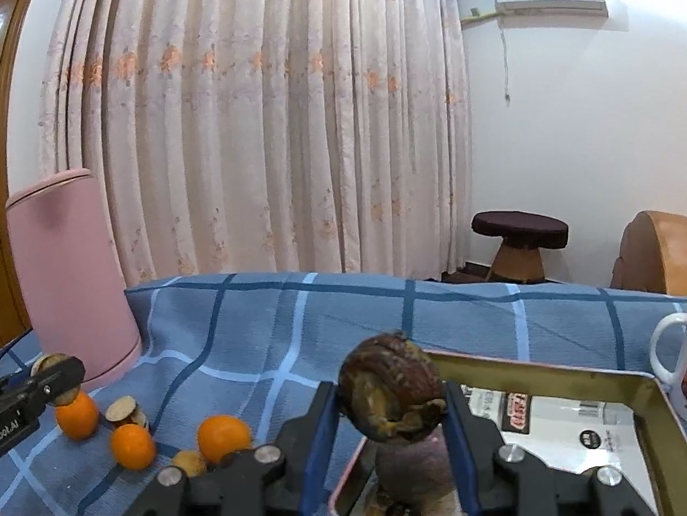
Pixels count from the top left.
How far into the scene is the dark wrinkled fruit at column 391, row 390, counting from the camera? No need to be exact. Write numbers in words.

Ten centimetres.

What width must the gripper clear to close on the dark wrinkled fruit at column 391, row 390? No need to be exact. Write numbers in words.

Four centimetres.

